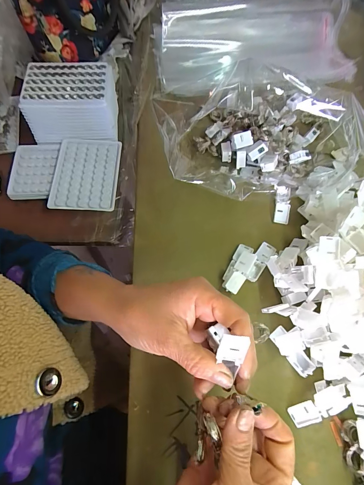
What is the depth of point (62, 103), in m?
0.415
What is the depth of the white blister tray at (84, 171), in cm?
43.3
